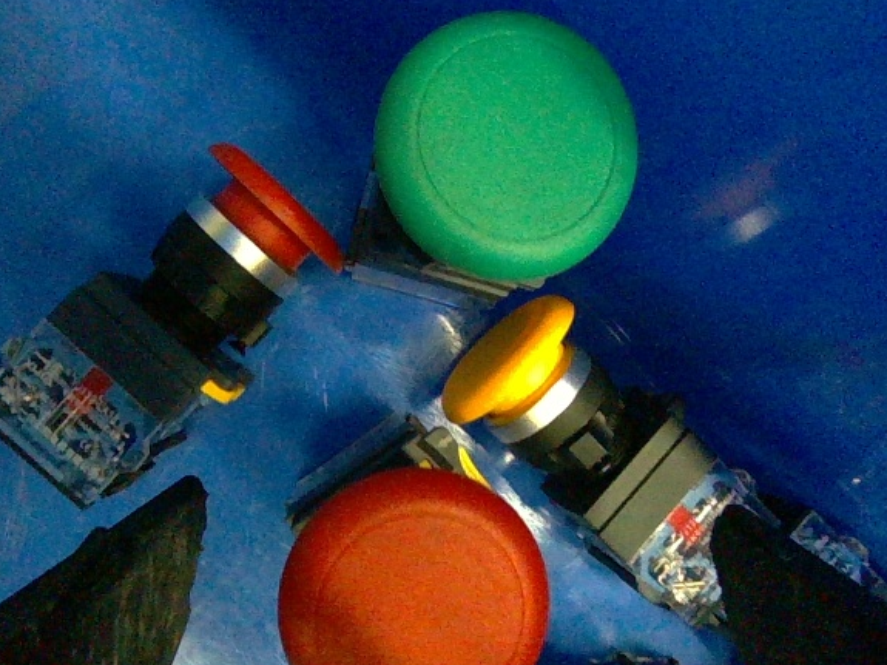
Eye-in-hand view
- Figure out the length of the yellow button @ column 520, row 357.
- 35 mm
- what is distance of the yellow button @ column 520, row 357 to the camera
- 126 mm
